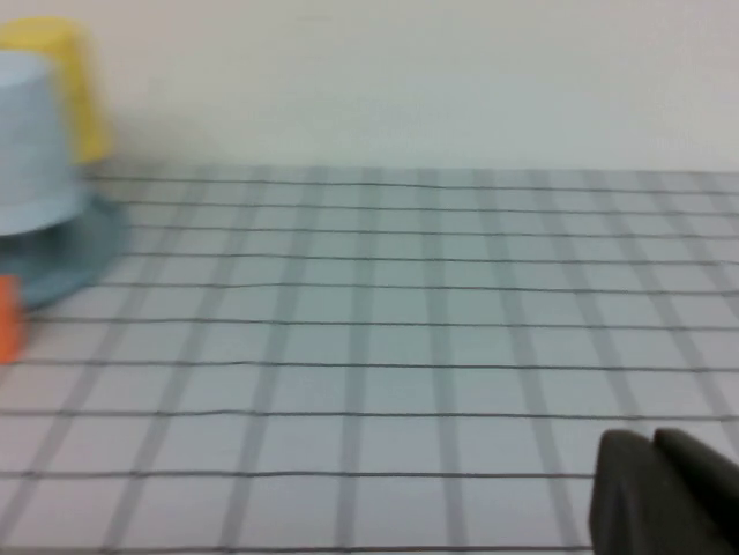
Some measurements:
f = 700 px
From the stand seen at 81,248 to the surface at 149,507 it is twenty-three centimetres.
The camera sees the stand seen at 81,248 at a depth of forty-seven centimetres.
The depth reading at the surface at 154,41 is fifty-four centimetres.
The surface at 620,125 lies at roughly fifty-eight centimetres from the camera.
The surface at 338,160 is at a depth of sixty centimetres.
